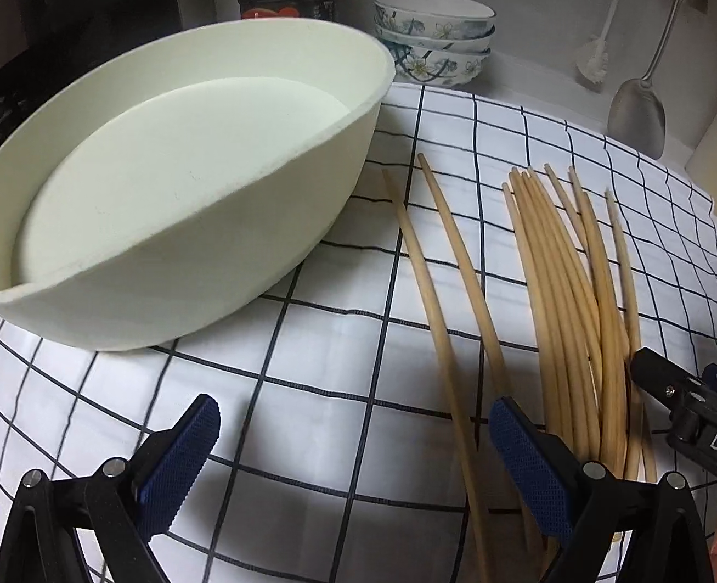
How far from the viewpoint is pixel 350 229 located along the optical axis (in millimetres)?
183

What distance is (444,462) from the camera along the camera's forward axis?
119 millimetres

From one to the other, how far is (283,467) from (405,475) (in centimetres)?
4.8

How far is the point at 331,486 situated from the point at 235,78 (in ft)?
1.03

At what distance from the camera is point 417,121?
245mm

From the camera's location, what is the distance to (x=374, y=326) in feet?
0.50

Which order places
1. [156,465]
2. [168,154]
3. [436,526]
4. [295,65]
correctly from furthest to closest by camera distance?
[295,65] → [168,154] → [436,526] → [156,465]

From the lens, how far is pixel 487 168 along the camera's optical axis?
225 millimetres

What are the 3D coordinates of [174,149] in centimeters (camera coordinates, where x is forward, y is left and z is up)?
(18.7, 12.3, 9.6)

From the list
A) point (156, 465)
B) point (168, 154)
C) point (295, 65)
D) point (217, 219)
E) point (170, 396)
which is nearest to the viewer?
point (156, 465)

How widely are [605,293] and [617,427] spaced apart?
0.08 m

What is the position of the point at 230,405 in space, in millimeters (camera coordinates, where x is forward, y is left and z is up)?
(128, 54, -47)

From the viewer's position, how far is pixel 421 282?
0.536 ft

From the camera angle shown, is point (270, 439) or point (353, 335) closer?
point (270, 439)

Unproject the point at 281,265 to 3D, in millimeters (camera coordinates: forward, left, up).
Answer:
(134, 31, 11)

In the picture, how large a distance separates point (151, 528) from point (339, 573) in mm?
76

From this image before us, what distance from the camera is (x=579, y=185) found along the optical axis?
0.715ft

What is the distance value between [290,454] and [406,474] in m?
0.05

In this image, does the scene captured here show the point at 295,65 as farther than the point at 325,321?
Yes

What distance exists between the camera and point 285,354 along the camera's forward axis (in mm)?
142

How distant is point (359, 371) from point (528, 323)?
0.09 m

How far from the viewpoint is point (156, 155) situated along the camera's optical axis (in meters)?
0.18

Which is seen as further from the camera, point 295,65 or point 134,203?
point 295,65
